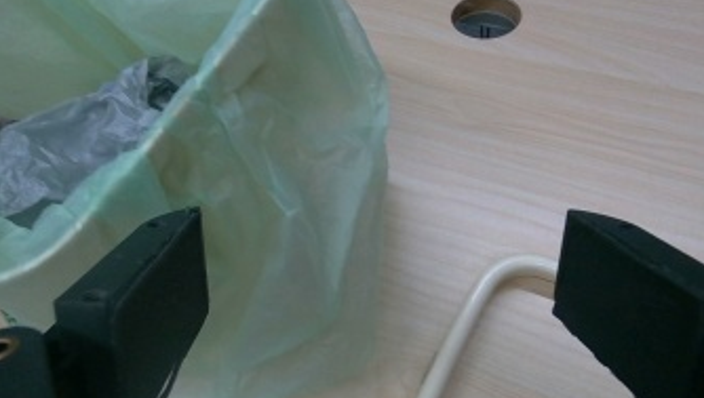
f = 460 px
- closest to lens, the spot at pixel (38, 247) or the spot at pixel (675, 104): The spot at pixel (38, 247).
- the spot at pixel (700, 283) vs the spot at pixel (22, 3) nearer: The spot at pixel (700, 283).
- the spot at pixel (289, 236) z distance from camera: 0.161 meters.
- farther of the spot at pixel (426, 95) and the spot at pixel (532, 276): The spot at pixel (426, 95).
